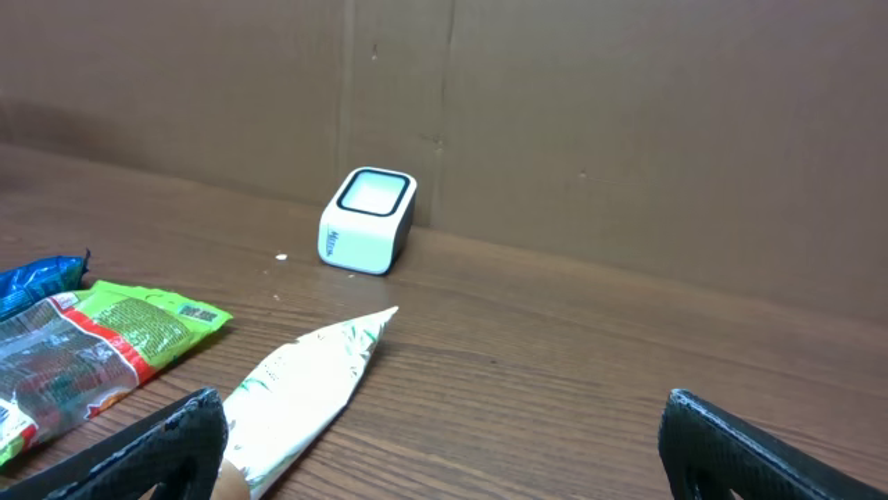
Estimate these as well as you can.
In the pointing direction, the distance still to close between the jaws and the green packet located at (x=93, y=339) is 190 millimeters.
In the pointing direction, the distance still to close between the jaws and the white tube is 154 millimeters.
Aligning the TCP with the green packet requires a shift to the left.
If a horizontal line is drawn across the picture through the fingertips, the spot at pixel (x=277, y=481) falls below it.
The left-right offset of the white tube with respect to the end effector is 98 millimeters left.
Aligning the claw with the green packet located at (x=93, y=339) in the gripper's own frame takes 250 millimeters left and 121 millimeters down.
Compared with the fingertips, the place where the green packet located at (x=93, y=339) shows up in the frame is higher.
